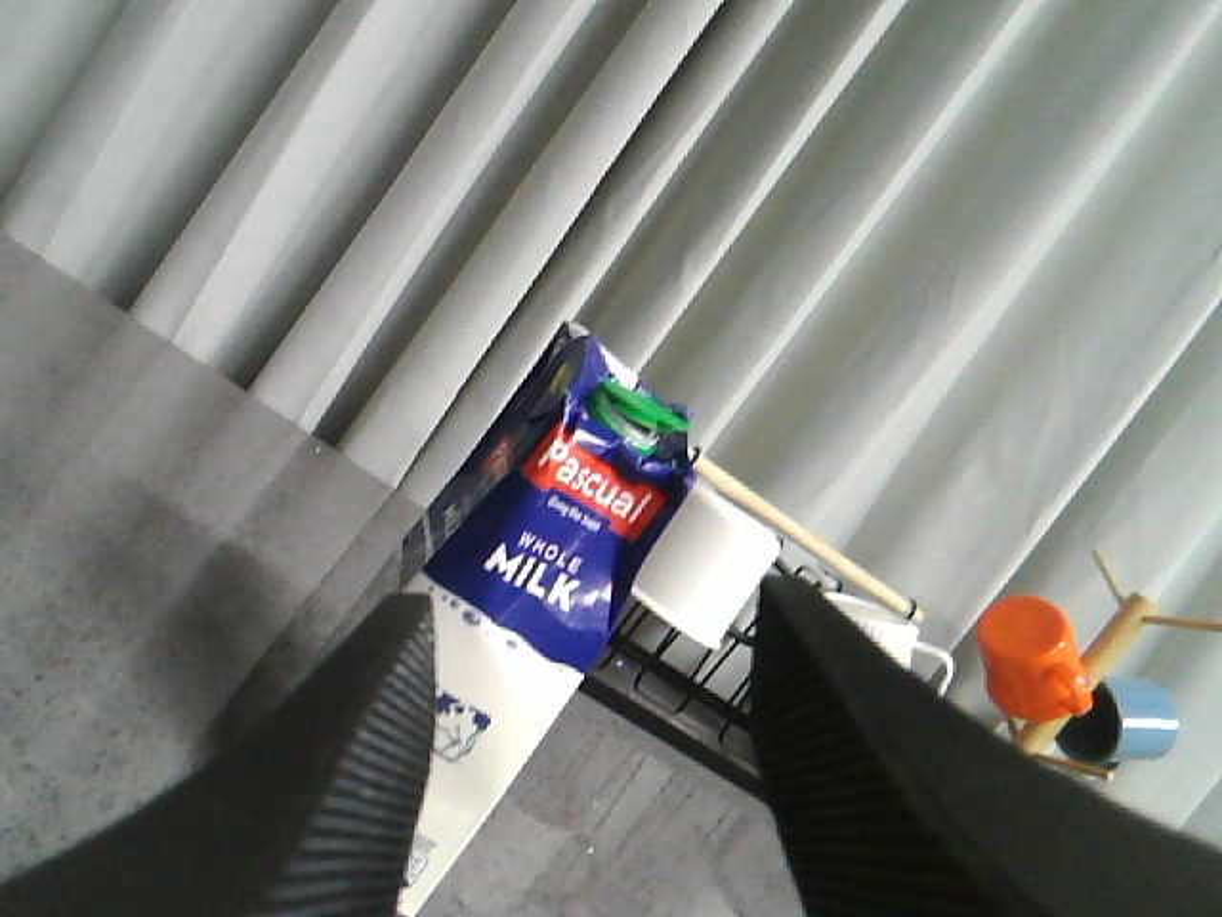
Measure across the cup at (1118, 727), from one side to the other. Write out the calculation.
Actual span ≈ 6.3 cm
Edges: (1118, 679), (1118, 761)
Span in pixels = 761 − 679 = 82 px
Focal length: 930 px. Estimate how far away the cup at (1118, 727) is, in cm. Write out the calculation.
Depth = focal length × actual span ÷ span in pixels = 930 × 6.3 ÷ 82 = 71.5 cm
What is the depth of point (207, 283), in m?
0.72
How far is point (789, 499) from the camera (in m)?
0.82
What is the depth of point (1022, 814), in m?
0.07
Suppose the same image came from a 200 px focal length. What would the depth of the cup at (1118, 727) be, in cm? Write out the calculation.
Depth = focal length × actual span ÷ span in pixels = 200 × 6.3 ÷ 82 = 15.4 cm
